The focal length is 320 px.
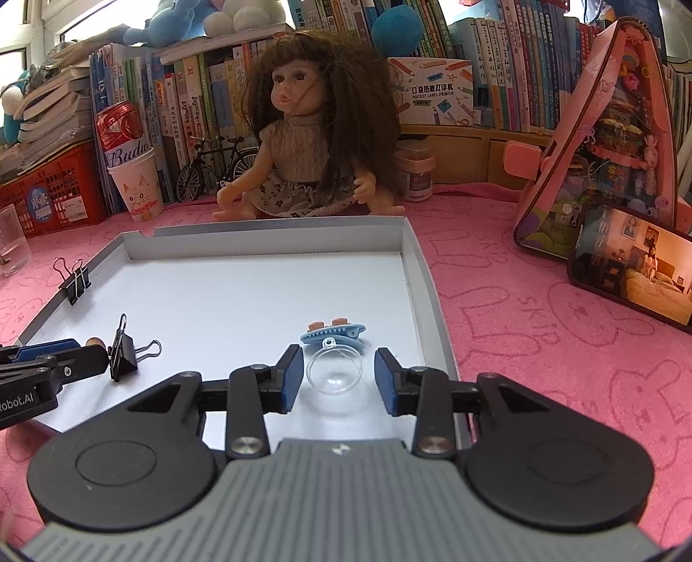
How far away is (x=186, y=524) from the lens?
33 mm

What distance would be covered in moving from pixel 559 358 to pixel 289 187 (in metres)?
0.334

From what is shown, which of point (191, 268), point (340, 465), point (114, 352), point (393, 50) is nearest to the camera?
point (340, 465)

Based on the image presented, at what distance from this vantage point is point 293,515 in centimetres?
3.9

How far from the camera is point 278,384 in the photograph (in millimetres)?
96

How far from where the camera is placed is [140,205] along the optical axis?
1.325ft

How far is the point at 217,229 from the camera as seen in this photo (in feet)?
0.952

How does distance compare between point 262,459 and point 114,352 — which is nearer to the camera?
point 262,459

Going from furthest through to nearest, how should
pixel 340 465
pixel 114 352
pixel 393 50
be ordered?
pixel 393 50 > pixel 114 352 > pixel 340 465

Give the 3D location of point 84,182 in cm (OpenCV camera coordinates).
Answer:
(-44.2, -15.9, 40.5)

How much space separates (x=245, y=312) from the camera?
0.229 metres

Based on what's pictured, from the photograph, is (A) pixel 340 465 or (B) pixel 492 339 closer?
(A) pixel 340 465

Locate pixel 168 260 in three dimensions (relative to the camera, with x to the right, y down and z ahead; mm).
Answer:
(-179, -15, 298)

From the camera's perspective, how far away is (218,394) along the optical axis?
85 millimetres

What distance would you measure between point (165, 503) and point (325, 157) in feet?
1.158

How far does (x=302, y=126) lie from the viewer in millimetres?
333

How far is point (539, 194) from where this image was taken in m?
0.247

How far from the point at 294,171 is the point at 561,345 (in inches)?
12.84

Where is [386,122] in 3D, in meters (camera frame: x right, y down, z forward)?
(0.048, -0.163, 0.316)

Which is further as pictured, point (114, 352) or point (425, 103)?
point (425, 103)

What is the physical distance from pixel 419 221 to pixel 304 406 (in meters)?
0.251

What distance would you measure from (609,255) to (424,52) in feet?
1.183

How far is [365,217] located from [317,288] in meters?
0.078
